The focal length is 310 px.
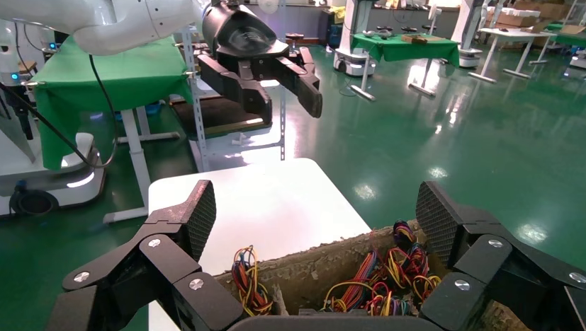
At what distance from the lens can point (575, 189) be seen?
223.9 cm

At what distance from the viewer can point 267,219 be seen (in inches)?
33.64

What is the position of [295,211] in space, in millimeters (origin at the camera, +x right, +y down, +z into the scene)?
(6, 131, 884)

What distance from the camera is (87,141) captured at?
6.088ft

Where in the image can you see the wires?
(390, 281)

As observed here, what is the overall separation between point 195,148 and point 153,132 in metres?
0.706

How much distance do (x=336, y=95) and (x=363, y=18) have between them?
166.7 cm

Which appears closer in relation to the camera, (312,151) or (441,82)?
(312,151)

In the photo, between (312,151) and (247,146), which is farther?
(312,151)

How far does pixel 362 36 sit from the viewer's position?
412.3cm

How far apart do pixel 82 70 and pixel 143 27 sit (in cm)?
125.0

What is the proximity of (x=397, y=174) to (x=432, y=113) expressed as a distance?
1396 millimetres

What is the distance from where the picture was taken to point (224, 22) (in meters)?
0.338

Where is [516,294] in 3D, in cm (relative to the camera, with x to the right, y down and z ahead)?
(6.7, 3.9, 9.1)

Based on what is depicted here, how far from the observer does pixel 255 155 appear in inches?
87.95

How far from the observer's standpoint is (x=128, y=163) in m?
2.230

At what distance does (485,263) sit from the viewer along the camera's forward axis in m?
0.085

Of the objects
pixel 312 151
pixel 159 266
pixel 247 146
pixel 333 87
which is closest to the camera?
pixel 159 266
